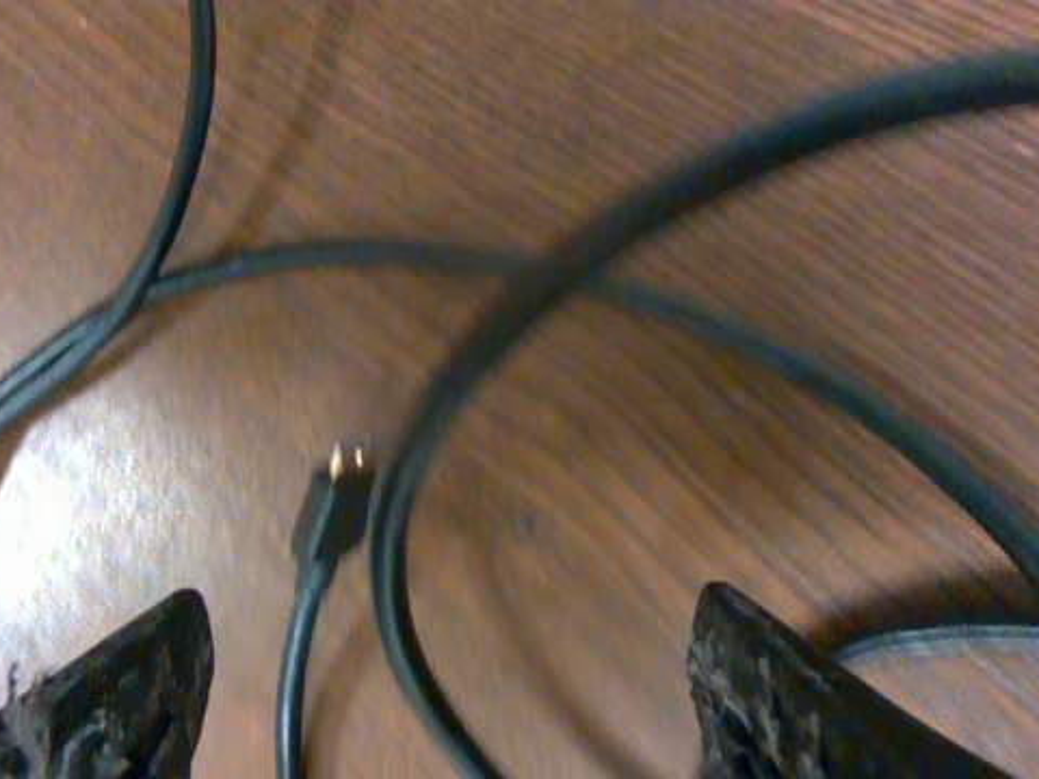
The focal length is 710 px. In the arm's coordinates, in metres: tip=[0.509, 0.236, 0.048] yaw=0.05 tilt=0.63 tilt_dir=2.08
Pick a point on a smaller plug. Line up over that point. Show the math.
Smaller plug: at (332, 520)
Spot straight below the gripper: (525, 585)
Offset right in the image ~ -0.038 m
Offset up in the image ~ 0.014 m
Image right, in the arm's axes = (cos(yaw), sin(yaw)) = (cos(0.05), sin(0.05)) = (0.999, 0.050)
Image up, in the arm's axes = (-sin(yaw), cos(yaw)) = (-0.050, 0.999)
Move = offset right * image right + offset up * image up = -0.038 * (0.999, 0.050) + 0.014 * (-0.050, 0.999) = (-0.039, 0.012) m
Target = tip + move = (0.509, 0.236) + (-0.039, 0.012) = (0.470, 0.248) m
Length of the move = sqrt((-0.039)**2 + 0.012**2) = 0.041 m
Lined up before the move (within 0.02 m)? 0.041 >= 0.02, so no
